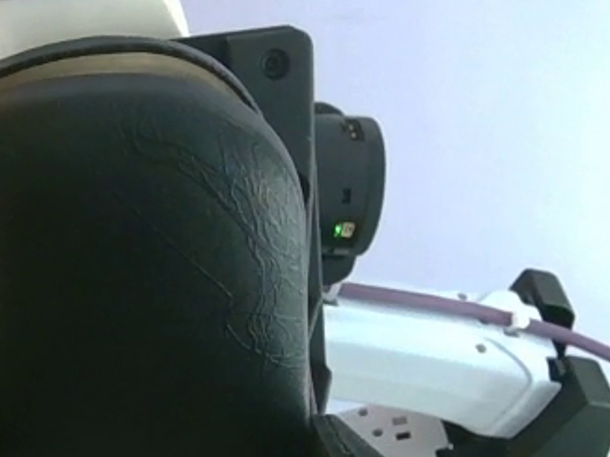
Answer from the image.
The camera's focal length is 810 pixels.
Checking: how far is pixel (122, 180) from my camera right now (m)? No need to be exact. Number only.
0.11
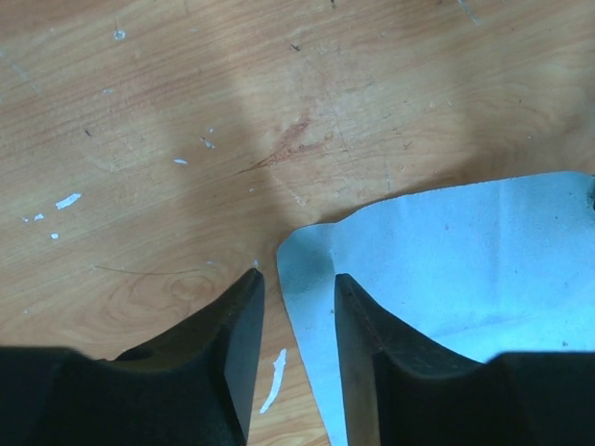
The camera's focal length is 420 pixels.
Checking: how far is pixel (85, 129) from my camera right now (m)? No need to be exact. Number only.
0.13
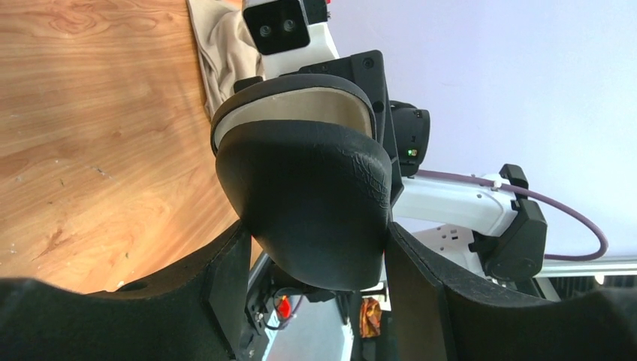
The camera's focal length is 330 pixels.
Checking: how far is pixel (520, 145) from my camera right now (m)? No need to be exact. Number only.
0.68
